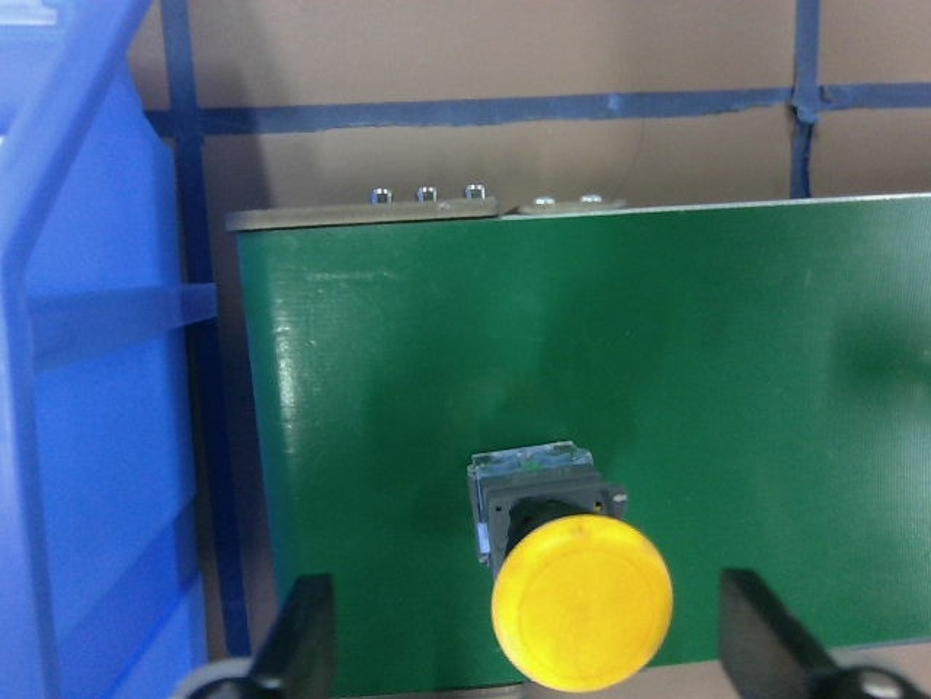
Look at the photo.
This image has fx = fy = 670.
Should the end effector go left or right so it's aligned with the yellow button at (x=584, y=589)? Right.
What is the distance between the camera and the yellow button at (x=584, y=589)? 14.7 cm.
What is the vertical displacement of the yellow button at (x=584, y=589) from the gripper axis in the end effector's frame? Up: 0.8 cm.
